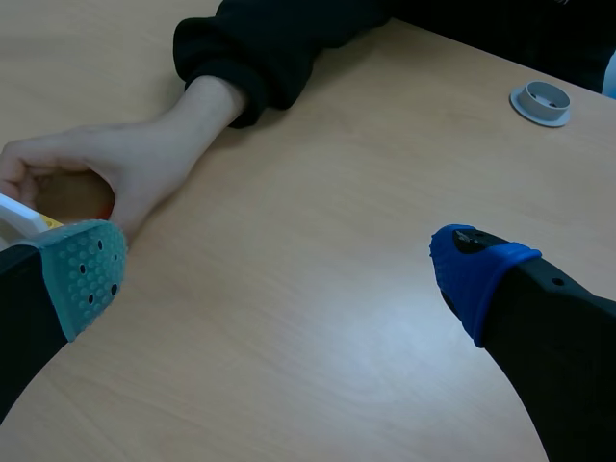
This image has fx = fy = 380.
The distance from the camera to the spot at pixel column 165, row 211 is 32.7cm.
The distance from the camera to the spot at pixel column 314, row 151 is 39.2cm.
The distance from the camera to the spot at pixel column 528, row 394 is 7.9cm.
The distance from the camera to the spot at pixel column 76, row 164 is 27.6cm.
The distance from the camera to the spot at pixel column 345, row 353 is 27.9cm.
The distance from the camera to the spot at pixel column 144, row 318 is 27.4cm.
